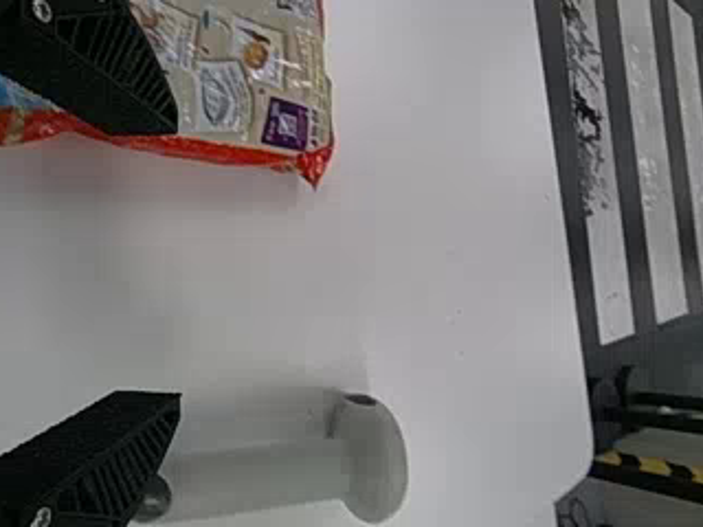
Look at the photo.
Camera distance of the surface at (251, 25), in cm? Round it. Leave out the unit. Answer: 27
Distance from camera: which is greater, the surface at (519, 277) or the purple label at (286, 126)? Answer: surface at (519, 277)
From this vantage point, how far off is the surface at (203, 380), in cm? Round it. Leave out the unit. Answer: 27
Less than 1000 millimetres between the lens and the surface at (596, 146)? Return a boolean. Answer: false
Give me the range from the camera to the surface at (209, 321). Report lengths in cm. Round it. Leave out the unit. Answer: 28
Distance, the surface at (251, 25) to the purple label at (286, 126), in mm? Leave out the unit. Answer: 59
